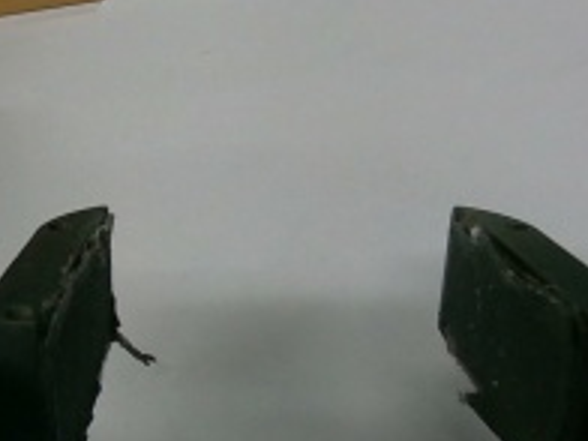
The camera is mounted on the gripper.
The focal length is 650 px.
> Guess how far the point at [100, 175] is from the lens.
Approximately 0.159 meters.
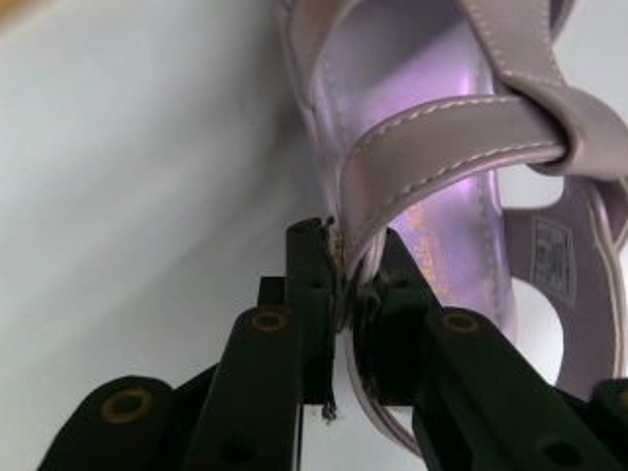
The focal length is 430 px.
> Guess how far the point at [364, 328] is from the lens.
Approximately 0.086 meters.
